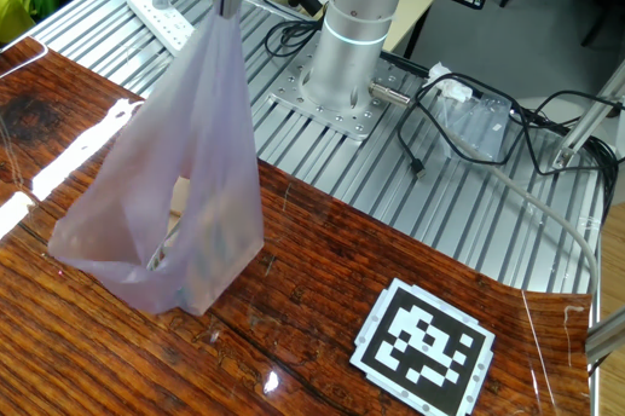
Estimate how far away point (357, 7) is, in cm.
96.2
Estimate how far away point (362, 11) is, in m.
0.964
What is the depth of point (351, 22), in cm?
98.6
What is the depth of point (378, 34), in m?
1.009
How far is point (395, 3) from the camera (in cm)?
97.1
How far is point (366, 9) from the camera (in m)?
0.959
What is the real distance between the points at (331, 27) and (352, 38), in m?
0.046
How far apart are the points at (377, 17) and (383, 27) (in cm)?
3.3
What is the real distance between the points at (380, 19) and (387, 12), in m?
0.017
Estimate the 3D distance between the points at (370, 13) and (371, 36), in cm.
5.1
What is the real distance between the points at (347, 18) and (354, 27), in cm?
2.0
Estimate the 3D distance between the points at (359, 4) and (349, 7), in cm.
2.0
